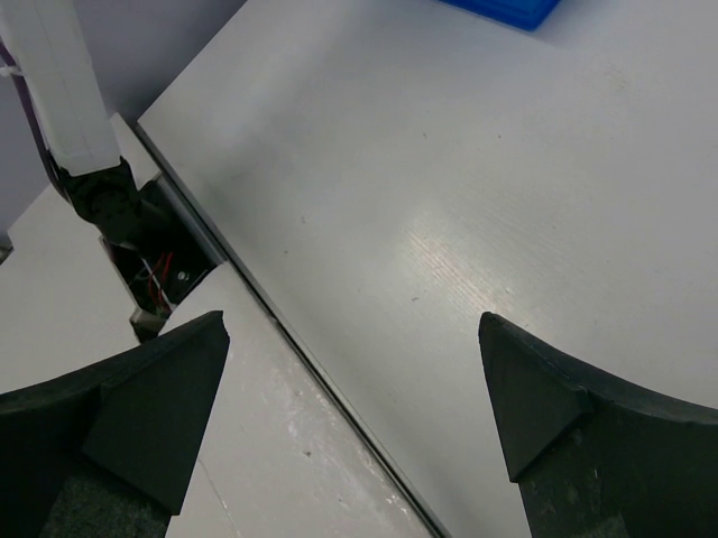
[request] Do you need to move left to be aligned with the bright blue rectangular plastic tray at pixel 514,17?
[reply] No
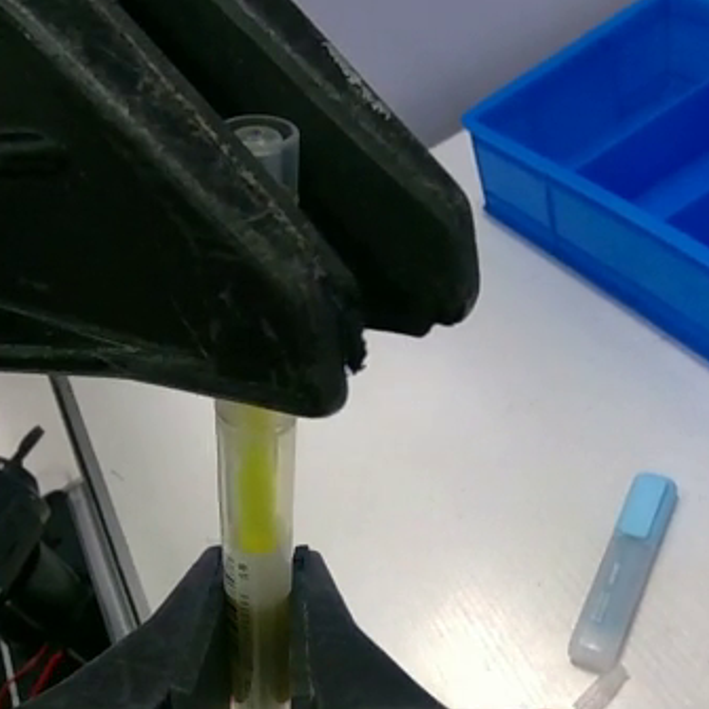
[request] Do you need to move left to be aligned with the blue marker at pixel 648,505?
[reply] No
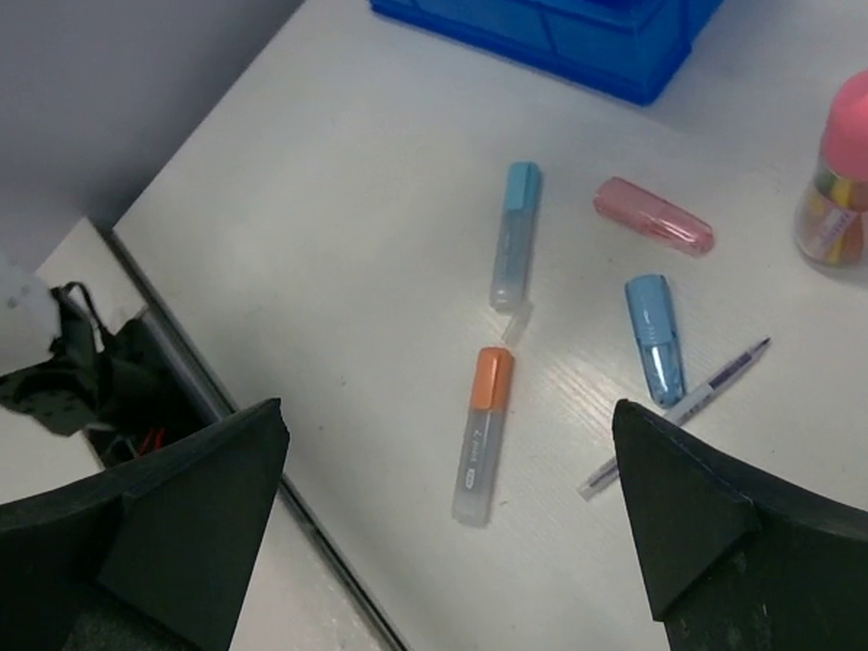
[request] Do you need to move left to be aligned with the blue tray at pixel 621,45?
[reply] No
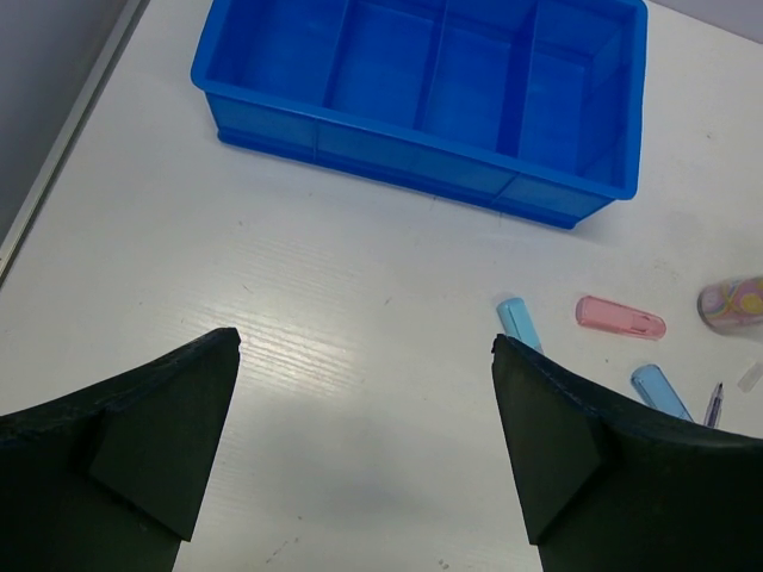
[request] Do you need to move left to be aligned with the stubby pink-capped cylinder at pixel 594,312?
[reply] No
